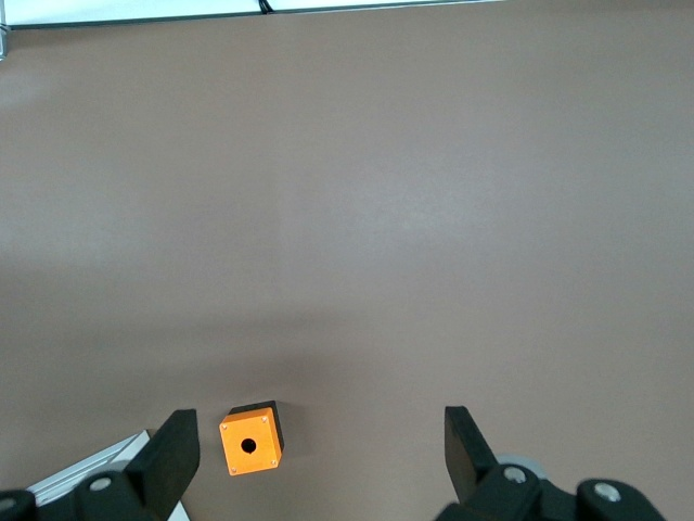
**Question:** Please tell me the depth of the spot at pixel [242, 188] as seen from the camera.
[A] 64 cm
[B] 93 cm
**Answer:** [A]

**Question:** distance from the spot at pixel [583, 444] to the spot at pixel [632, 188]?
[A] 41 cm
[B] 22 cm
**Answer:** [A]

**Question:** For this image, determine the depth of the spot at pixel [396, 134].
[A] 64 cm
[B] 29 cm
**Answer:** [A]

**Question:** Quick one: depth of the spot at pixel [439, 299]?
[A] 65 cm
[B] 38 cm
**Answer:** [A]

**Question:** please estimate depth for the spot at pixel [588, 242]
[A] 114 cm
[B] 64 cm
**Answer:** [B]

